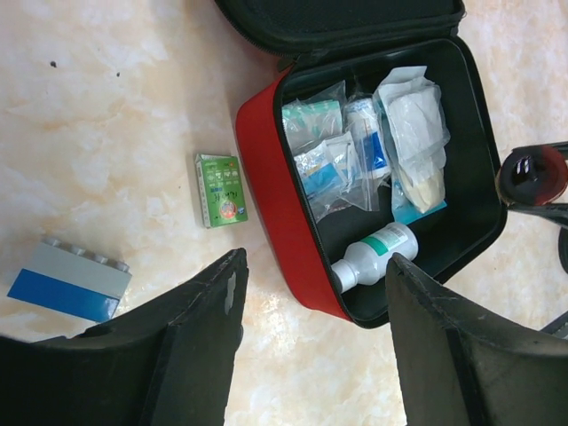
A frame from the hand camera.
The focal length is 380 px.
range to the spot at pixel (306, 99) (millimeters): 368
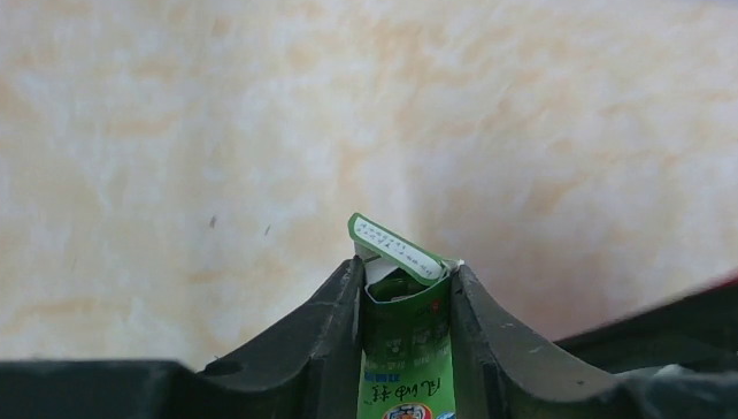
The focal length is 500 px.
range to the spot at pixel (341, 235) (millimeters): 428
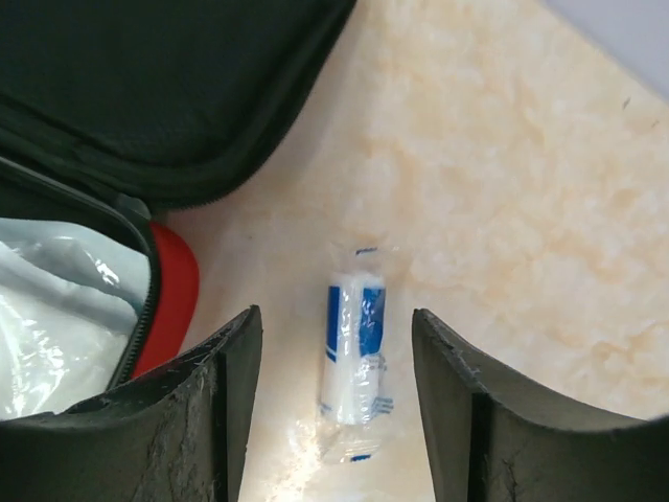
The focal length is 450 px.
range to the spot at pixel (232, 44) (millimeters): 206
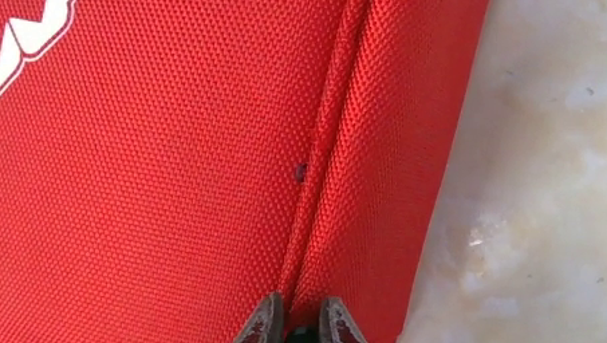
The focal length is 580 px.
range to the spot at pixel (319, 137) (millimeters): 149
